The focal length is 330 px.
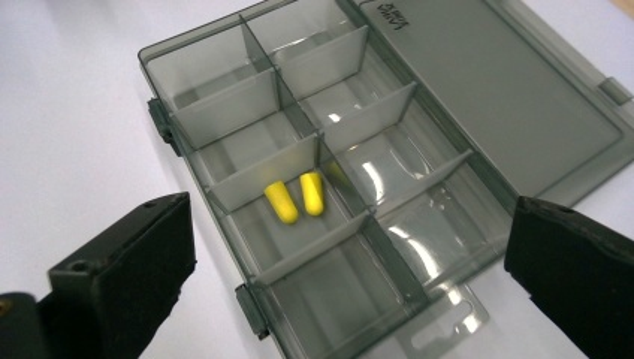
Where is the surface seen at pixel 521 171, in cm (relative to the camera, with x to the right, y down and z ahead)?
(12.7, -0.5, 20.1)

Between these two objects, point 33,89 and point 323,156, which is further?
point 33,89

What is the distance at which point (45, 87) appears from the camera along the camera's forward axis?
0.742 ft

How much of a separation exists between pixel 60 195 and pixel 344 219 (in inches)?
6.86

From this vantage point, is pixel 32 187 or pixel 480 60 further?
pixel 480 60

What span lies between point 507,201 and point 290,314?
0.416 ft

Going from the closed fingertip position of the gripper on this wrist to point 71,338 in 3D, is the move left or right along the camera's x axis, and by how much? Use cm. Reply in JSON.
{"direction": "left", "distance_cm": 5.1}

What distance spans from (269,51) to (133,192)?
0.132m

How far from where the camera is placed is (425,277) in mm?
183

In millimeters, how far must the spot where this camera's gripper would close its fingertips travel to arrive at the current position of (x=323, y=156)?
68

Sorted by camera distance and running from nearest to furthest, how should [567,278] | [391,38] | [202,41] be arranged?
[567,278] < [202,41] < [391,38]

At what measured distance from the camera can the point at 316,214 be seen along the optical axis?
0.187 m

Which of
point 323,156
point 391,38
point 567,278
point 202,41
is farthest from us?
point 391,38

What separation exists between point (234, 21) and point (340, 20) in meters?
0.075

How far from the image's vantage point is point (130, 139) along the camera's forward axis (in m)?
0.212

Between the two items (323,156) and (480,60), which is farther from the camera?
(480,60)

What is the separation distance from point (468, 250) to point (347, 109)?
11.6cm

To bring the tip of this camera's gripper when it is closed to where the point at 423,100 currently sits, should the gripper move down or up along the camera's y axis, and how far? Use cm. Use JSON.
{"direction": "up", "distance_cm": 5.1}

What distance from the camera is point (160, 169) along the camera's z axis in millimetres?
205

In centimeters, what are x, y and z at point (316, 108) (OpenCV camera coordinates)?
(0.0, -4.8, 22.1)

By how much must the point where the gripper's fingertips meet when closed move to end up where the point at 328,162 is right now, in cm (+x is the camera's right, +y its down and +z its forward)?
(-0.2, -1.6, 6.4)

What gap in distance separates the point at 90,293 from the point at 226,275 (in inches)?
5.26

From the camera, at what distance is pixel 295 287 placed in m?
0.179

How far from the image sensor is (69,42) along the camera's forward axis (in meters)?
0.241

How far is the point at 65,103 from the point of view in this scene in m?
0.221

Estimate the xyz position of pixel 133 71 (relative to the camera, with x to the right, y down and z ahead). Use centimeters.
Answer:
(-13.1, -7.8, 23.2)

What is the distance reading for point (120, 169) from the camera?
20.4 cm
